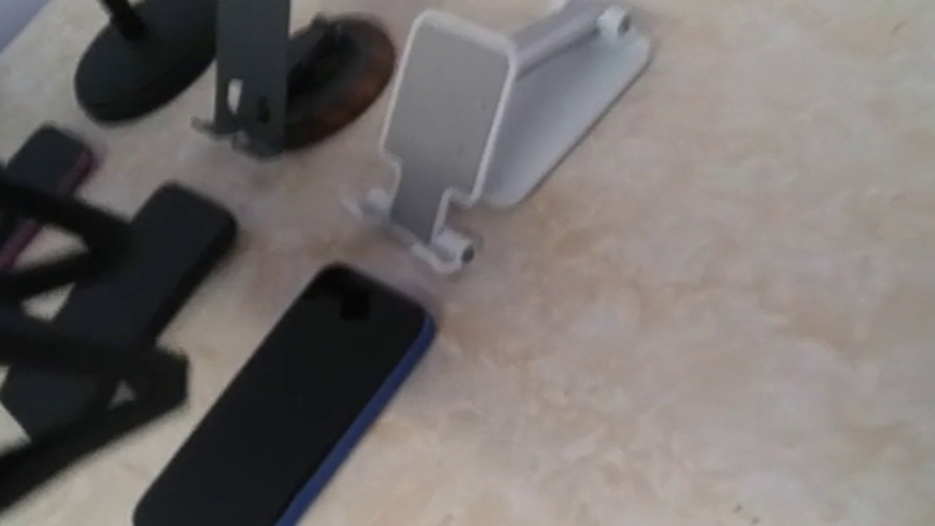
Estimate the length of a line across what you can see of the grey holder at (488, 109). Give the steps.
Real size ≈ 8.6 cm
Edges: (410, 37), (555, 167)
Apparent size = √((555 - 410)² + (167 - 37)²) = 195 px
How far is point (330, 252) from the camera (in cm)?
44.6
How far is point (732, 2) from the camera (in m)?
0.449
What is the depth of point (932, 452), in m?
0.309
